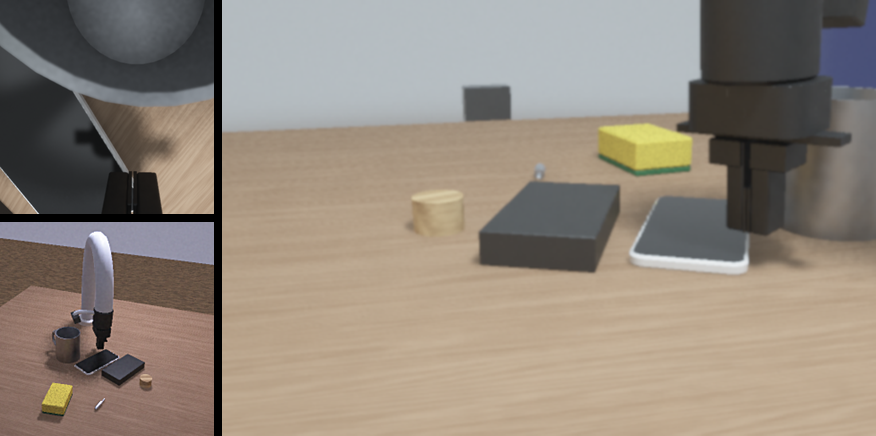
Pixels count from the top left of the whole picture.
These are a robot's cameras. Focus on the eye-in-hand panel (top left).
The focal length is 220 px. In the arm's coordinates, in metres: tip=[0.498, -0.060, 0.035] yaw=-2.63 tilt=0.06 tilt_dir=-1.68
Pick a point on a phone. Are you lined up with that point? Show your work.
Phone: pixel (31, 130)
Where the gripper would land: (131, 167)
Offset right in the image ≈ -0.066 m
Offset up in the image ≈ 0.032 m
Image right, in the arm's axes = (cos(yaw), sin(yaw)) = (cos(-2.63), sin(-2.63)) = (-0.872, -0.490)
Image up, in the arm's axes = (-sin(yaw), cos(yaw)) = (0.490, -0.872)
Move = offset right * image right + offset up * image up = -0.066 * (-0.872, -0.490) + 0.032 * (0.490, -0.872) = (0.073, 0.004) m
New position = tip + move = (0.498, -0.060) + (0.073, 0.004) = (0.571, -0.056) m
Length of the move = sqrt(0.073^2 + 0.004^2) = 0.073 m
Lined up (within 0.02 m)? 0.073 >= 0.02, so no
